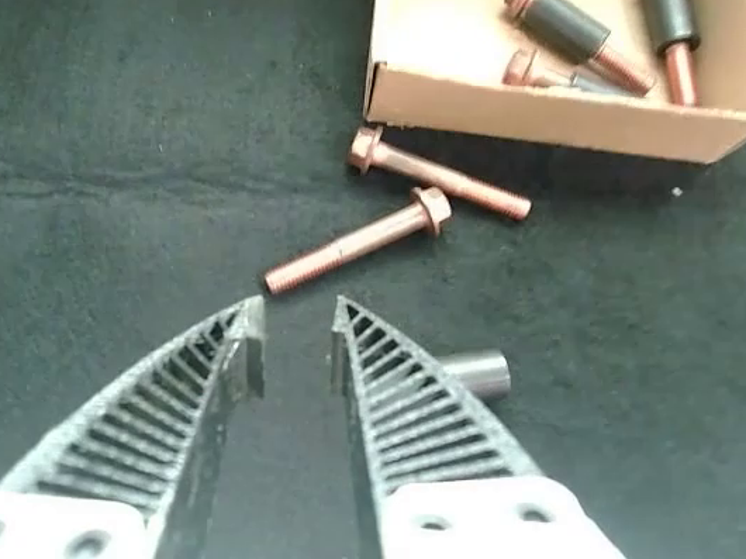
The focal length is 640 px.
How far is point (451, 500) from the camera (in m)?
0.074
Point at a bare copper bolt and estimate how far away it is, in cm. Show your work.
Pixel: (430, 210)
Endpoints: (275, 267), (448, 203)
Span in pixels = sqrt((448 - 275)**2 + (267 - 203)**2) = 184 px
Physical span ~ 6.6 cm
Depth = focal length * physical span / span in pixels = 640 * 6.6 / 184 = 23.0 cm
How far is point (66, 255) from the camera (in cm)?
22.9
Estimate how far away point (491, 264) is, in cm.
23.5
